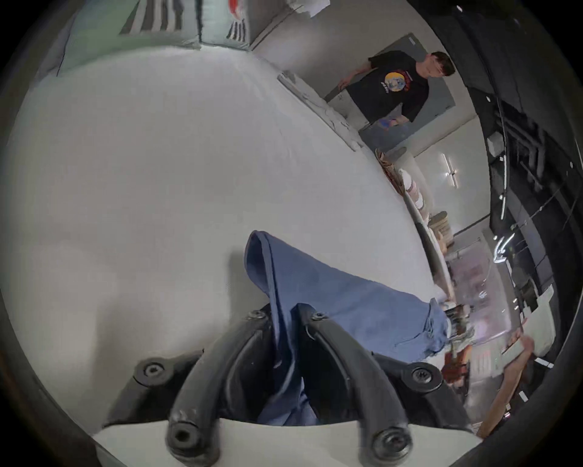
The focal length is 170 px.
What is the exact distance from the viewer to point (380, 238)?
36.1 centimetres

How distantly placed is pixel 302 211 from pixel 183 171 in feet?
0.456

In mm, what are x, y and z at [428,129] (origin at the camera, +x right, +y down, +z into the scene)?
(2389, -1817, 2022)

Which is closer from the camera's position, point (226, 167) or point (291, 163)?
point (226, 167)

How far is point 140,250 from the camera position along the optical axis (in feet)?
0.272

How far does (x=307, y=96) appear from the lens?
1.987 ft

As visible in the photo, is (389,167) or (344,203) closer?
(344,203)

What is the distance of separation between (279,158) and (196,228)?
161mm

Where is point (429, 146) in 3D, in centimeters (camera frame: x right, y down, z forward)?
(254.4, -161.2, 225.4)

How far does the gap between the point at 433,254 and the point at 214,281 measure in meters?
2.124

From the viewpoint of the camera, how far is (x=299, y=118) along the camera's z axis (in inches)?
14.72

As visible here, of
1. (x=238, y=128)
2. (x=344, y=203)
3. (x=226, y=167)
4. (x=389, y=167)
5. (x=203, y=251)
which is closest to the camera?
(x=203, y=251)

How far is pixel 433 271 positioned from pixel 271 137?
78.73 inches

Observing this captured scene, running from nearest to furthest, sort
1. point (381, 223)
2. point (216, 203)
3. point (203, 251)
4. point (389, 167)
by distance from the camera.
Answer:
point (203, 251) → point (216, 203) → point (381, 223) → point (389, 167)

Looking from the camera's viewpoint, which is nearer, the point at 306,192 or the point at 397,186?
the point at 306,192

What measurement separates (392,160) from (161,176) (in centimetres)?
331.4

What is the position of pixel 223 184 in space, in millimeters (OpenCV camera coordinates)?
(-64, -46, 150)

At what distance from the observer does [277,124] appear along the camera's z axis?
27.8cm

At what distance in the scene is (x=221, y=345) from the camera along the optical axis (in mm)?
62

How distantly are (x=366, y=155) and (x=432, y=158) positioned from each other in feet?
10.036

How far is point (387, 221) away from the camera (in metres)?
0.469

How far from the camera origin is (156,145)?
113 millimetres

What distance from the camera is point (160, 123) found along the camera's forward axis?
122 millimetres
